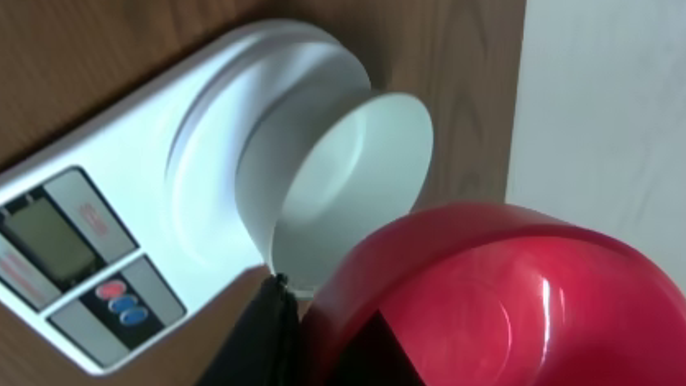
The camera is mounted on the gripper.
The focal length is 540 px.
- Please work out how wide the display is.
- 0.8 inches
